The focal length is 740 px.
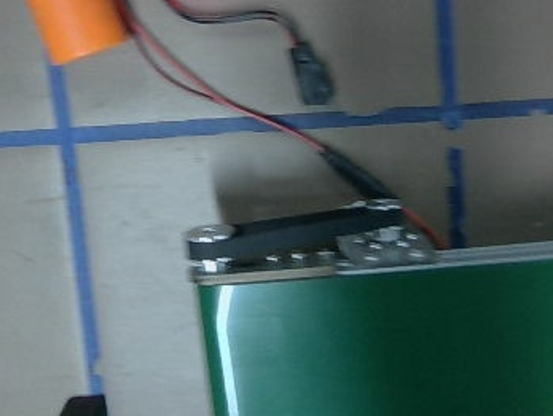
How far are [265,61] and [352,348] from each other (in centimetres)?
17.6

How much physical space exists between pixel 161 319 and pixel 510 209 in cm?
23.3

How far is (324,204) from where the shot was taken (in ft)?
1.530

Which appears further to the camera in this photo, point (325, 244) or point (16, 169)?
point (16, 169)

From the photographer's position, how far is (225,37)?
0.442m

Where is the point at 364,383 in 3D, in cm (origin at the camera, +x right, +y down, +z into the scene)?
(4.8, 9.6, 41.7)

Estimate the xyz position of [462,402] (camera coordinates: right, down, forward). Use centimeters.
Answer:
(10.3, 10.7, 42.0)

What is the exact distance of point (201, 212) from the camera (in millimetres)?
468

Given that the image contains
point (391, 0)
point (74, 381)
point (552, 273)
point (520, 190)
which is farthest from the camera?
point (74, 381)

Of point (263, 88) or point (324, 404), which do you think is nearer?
point (324, 404)

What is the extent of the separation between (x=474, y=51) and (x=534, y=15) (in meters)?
0.041

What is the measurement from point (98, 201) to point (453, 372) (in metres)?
0.236

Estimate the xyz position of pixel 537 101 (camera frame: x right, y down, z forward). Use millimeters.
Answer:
(160, -65, 449)

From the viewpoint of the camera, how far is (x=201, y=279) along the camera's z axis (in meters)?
0.405

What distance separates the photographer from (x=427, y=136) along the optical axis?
0.455 m

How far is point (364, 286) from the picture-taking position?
1.323 ft

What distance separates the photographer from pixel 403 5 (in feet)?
1.428

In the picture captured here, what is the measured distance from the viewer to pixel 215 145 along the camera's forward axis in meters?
0.458

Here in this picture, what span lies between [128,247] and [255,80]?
0.441 feet

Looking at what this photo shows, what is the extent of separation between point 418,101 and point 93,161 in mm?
205

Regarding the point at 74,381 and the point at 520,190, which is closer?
the point at 520,190

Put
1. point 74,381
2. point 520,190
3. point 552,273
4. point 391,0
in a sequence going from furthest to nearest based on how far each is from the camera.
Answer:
point 74,381
point 520,190
point 391,0
point 552,273

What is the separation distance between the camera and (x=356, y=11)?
0.437 m
